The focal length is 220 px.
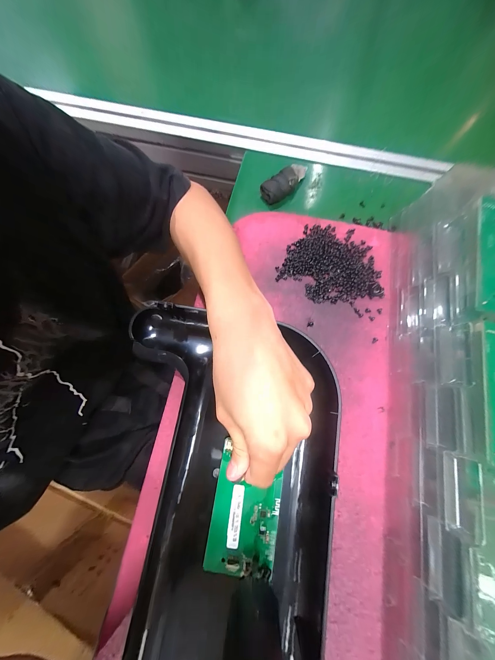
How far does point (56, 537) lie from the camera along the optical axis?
21.88 inches

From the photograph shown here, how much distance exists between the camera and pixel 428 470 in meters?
0.193

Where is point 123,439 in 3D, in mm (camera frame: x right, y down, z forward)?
(-213, 187, 374)

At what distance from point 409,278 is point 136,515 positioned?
1.185ft

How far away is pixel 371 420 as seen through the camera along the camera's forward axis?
0.227 metres

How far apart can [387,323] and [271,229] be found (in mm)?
178

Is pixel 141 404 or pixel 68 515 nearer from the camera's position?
pixel 141 404

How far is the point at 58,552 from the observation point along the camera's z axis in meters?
0.485

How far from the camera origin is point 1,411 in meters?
0.223

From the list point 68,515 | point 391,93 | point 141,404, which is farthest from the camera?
point 391,93

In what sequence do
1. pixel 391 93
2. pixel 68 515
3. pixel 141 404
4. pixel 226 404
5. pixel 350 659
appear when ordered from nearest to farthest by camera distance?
pixel 226 404 < pixel 350 659 < pixel 141 404 < pixel 68 515 < pixel 391 93

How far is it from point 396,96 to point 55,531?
170.9cm

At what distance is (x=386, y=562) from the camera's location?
0.654 ft

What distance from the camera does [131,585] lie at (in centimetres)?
19.5

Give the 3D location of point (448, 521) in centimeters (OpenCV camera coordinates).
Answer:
(14.4, 13.7, 15.7)

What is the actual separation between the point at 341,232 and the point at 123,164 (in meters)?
0.249

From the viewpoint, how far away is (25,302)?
0.213 meters

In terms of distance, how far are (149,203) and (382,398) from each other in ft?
1.050

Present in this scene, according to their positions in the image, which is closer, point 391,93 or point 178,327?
point 178,327

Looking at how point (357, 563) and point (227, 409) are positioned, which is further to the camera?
point (357, 563)

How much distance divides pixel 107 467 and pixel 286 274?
0.417 m

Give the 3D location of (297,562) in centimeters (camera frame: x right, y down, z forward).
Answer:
(4.4, 20.5, 19.3)

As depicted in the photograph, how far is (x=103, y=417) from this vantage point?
1.146 feet
